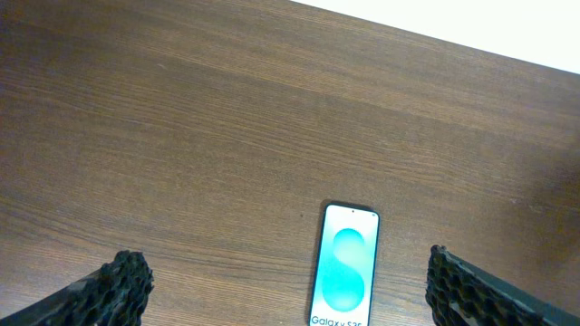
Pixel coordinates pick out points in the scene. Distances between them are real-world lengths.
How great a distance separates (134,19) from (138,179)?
0.24 m

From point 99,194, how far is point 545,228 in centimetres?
62.7

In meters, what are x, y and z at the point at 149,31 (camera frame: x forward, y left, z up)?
(0.428, 0.206, 0.194)

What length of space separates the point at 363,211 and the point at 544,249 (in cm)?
28.0

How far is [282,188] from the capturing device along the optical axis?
39.9 cm

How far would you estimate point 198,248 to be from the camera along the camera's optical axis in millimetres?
369

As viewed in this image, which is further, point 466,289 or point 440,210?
point 440,210

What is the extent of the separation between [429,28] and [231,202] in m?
0.42

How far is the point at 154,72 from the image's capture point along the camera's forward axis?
16.31 inches

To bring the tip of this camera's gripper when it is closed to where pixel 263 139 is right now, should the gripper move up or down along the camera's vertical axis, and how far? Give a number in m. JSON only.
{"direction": "up", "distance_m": 0.067}

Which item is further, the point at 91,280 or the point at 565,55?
the point at 565,55

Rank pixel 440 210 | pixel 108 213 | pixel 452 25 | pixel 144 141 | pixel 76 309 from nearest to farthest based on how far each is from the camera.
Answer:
1. pixel 76 309
2. pixel 108 213
3. pixel 144 141
4. pixel 440 210
5. pixel 452 25

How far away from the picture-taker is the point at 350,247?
38.3 centimetres

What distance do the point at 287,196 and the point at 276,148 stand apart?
0.07 metres

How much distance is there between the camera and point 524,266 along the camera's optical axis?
415 millimetres

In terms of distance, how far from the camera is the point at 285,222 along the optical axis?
38.9cm

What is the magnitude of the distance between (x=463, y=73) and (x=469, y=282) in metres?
0.50

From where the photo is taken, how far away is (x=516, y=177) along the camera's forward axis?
447 mm

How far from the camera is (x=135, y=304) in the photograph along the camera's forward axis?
0.09 metres

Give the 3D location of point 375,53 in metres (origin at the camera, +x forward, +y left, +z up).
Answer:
(0.466, -0.135, 0.174)

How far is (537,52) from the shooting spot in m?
0.48

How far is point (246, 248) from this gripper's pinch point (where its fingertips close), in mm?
295

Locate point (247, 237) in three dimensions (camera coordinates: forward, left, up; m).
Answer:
(0.379, 0.055, -0.096)

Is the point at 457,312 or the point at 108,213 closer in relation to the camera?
the point at 457,312

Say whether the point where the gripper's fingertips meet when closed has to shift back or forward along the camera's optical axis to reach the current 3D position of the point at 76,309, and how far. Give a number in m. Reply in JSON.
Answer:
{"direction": "back", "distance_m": 0.030}

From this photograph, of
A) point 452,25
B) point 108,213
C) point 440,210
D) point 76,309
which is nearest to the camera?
point 76,309

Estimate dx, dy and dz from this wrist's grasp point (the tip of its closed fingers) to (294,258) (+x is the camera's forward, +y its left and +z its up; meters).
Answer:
(0.285, -0.006, -0.089)
